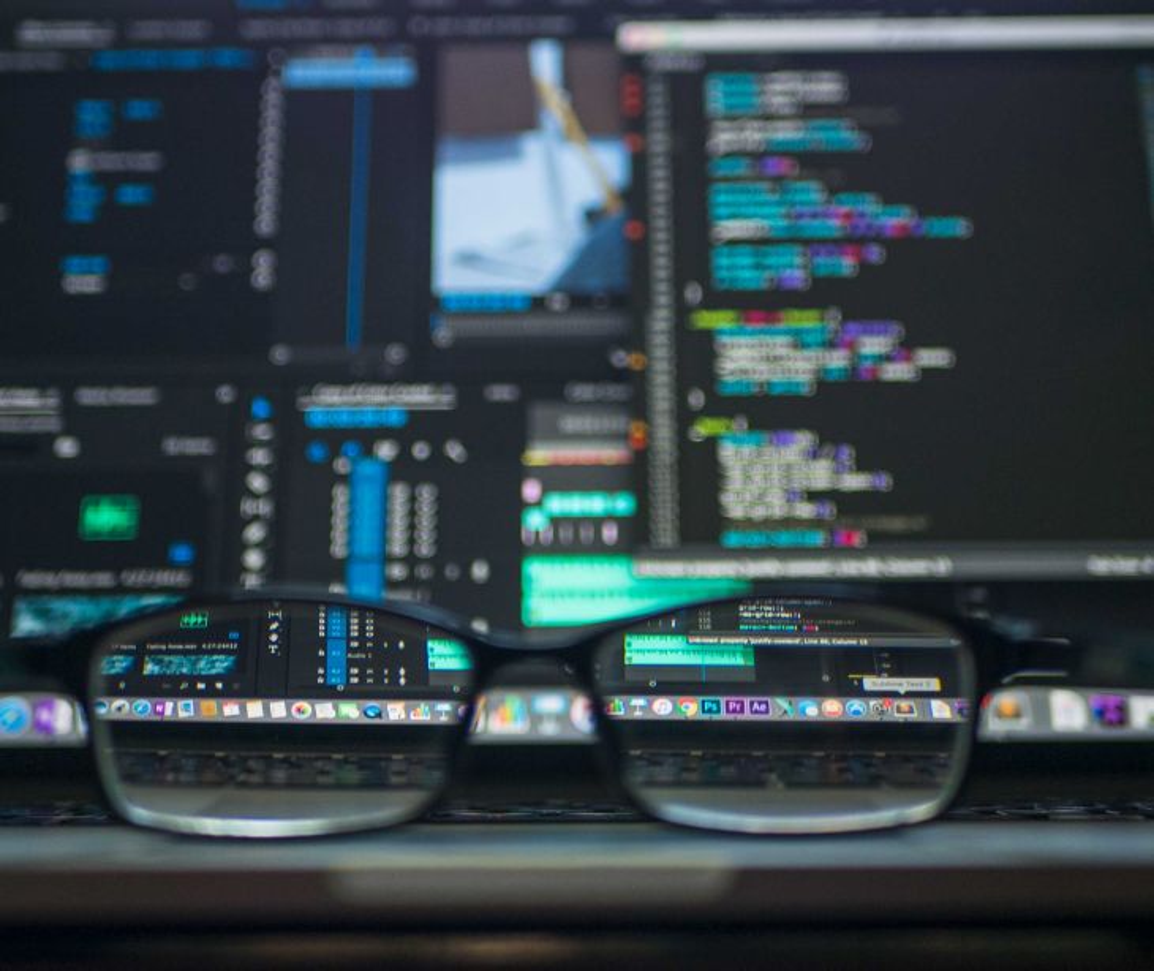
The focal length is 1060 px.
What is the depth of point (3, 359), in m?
0.20
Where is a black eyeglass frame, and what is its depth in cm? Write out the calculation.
Pixel: (486, 672)
Edge pixels: (35, 672), (991, 680)
Size in pixels = sqrt((991 - 35)^2 + (680 - 672)^2) = 956 px
Physical size: about 12.9 cm
Depth = focal length * physical size / size in pixels = 1060 * 12.9 / 956 = 14.3 cm
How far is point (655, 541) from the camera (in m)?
0.18
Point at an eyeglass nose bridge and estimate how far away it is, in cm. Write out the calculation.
Pixel: (533, 699)
Edge pixels: (473, 702), (593, 696)
Size in pixels = sqrt((593 - 473)^2 + (702 - 696)^2) = 120 px
Physical size: about 1.9 cm
Depth = focal length * physical size / size in pixels = 1060 * 1.9 / 120 = 16.8 cm
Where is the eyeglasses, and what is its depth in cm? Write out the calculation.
Pixel: (429, 682)
Edge pixels: (87, 714), (972, 707)
Size in pixels = sqrt((972 - 87)^2 + (714 - 707)^2) = 885 px
Physical size: about 12.0 cm
Depth = focal length * physical size / size in pixels = 1060 * 12.0 / 885 = 14.4 cm
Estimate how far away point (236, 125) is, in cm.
20.4
